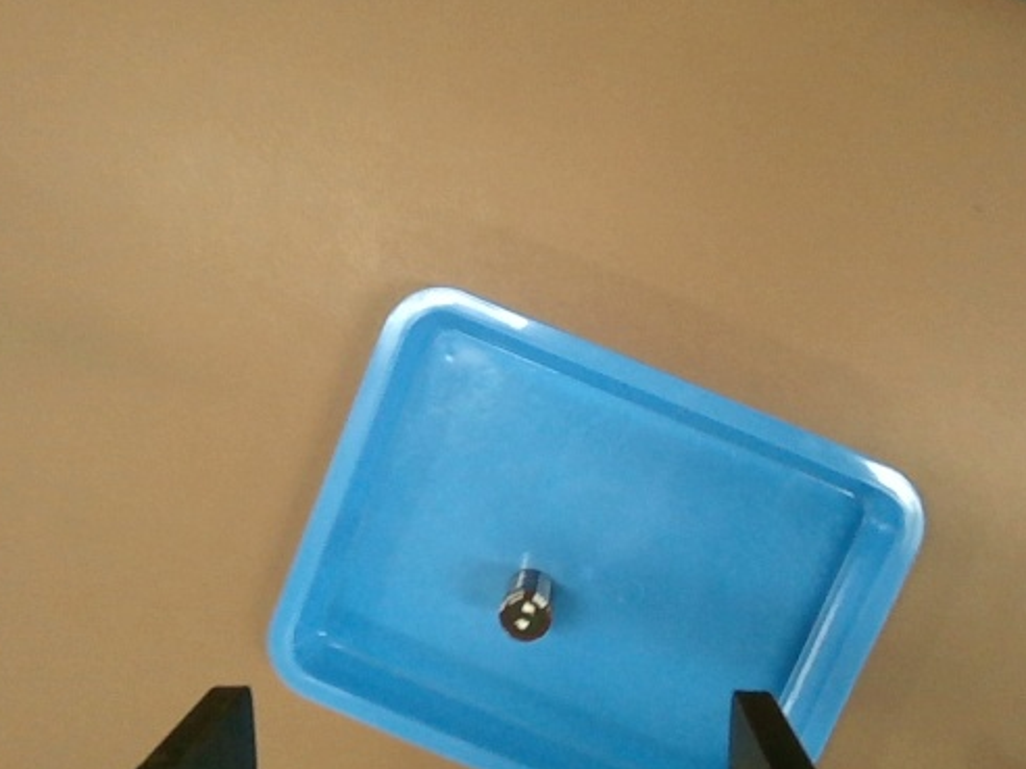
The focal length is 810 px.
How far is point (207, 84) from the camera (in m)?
0.48
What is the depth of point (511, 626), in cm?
45.7
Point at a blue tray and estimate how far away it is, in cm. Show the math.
Position in the image: (724, 551)
Edge pixels: (329, 472), (852, 687)
Apparent span = sqrt((852 - 329)^2 + (687 - 472)^2) = 565 px
Real span: about 33.1 cm
Distance = focal length * real span / apparent span = 810 * 33.1 / 565 = 47.5 cm
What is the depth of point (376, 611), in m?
0.51
